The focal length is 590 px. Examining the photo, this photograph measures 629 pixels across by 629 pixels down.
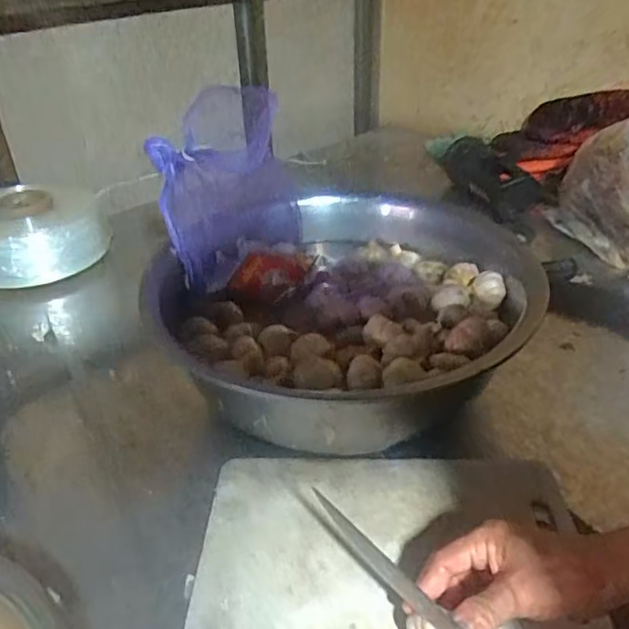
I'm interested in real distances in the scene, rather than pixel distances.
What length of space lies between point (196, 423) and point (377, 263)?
1.059 ft

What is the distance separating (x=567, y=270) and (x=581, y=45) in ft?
2.023

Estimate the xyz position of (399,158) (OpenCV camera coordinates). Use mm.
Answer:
(215, -394, 1503)

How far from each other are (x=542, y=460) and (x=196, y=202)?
1.686 feet

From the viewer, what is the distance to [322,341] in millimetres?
642

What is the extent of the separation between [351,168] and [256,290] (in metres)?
0.814

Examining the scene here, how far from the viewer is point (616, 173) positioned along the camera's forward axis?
94.5 cm

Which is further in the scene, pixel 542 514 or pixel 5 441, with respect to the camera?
pixel 5 441

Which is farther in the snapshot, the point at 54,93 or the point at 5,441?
the point at 54,93

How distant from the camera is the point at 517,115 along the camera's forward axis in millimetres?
1427

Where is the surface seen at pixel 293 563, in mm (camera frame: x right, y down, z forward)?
(-19, 222, 526)

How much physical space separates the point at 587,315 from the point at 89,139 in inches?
40.79

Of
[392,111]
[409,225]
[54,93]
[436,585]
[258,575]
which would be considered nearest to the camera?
[436,585]

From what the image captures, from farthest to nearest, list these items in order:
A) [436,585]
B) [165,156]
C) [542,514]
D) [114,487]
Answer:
1. [165,156]
2. [114,487]
3. [542,514]
4. [436,585]

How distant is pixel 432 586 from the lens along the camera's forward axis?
44.9 cm

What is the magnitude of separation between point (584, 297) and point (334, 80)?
1088mm

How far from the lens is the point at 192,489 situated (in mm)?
618

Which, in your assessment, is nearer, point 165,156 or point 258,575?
point 258,575

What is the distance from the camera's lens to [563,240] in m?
1.057

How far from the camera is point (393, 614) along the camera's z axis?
47.9 centimetres

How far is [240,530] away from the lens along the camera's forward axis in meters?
0.558

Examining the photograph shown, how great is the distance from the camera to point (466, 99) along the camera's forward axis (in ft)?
4.899

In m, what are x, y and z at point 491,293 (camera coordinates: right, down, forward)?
(0.209, -0.025, 0.702)
